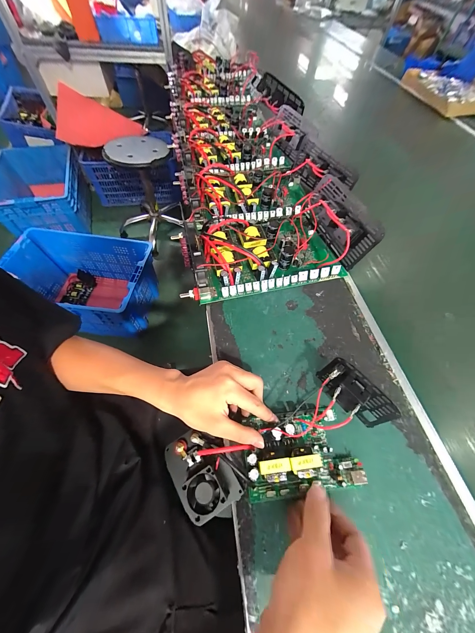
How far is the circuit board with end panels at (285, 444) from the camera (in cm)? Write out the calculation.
Edge pixels: (181, 505), (391, 401)
Physical size ≈ 28.7 cm
Size in the image = sqrt((391 - 181)^2 + (505 - 401)^2) = 234 px
Focal length ≈ 220 px
Distance = focal length * physical size / size in the image = 220 * 28.7 / 234 = 27.0 cm
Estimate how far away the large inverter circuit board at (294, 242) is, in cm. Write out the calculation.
Edge pixels: (184, 233), (382, 234)
Physical size ≈ 37.5 cm
Size in the image = sqrt((382 - 184)^2 + (234 - 233)^2) = 198 px
Distance = focal length * physical size / size in the image = 220 * 37.5 / 198 = 41.7 cm
